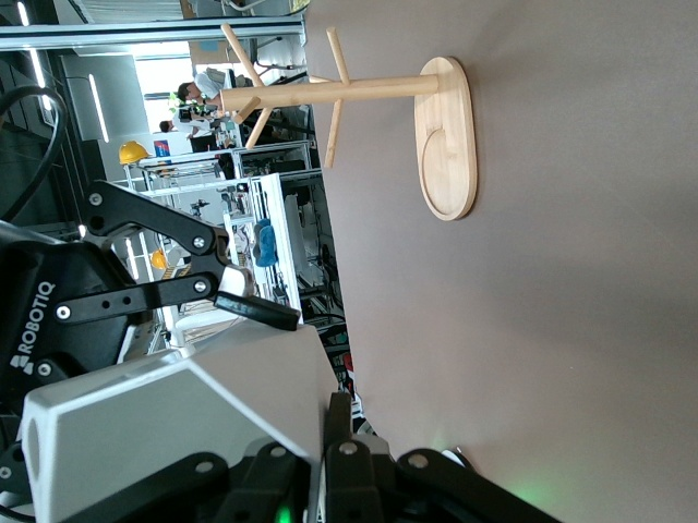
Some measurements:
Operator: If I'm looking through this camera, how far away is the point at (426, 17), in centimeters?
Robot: The depth is 58.2 centimeters.
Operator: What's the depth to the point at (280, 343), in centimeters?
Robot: I'd say 16.5 centimeters.
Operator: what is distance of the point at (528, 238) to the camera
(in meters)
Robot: Its depth is about 0.474 meters.
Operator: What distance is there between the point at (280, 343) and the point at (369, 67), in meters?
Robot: My estimate is 0.758 meters.
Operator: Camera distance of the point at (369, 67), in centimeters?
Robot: 80.2 centimeters or so.
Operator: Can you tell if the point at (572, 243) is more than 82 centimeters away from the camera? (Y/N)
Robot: N
